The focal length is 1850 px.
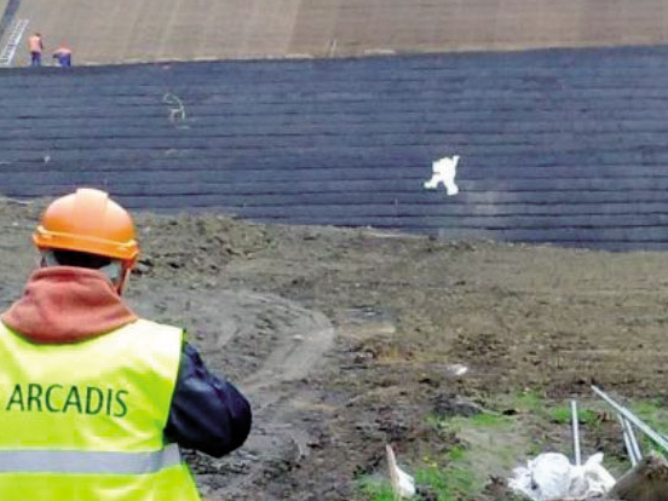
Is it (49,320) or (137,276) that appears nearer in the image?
(49,320)

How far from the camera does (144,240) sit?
1052 inches

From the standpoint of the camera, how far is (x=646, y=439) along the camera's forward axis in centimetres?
1349

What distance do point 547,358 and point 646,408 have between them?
9.51ft

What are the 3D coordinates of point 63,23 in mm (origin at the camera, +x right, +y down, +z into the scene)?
(-5590, -4743, 39728)

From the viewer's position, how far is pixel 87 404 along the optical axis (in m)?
4.04

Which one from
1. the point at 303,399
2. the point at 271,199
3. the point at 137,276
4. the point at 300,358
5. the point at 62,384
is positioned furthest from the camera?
the point at 271,199

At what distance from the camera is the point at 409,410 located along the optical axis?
14.1 metres

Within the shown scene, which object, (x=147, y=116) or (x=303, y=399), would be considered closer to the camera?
(x=303, y=399)

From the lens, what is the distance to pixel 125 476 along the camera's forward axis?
4.07 meters

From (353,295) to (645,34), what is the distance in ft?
48.2

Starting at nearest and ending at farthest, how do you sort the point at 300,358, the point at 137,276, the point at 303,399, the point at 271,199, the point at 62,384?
1. the point at 62,384
2. the point at 303,399
3. the point at 300,358
4. the point at 137,276
5. the point at 271,199

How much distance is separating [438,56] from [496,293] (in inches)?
498

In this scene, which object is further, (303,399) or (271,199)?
(271,199)

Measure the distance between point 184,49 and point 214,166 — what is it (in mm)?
7181

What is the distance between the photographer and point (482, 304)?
22171 millimetres

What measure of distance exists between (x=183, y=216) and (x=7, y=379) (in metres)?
24.8

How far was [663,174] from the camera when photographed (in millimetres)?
28721

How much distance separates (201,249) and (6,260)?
8.61 feet

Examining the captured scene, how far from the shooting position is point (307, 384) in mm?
16549

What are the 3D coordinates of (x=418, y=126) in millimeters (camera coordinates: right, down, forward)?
(1427, -2098, 31374)

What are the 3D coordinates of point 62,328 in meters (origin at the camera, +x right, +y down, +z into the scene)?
(-0.57, 0.17, 4.06)

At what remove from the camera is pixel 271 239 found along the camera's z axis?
2730cm
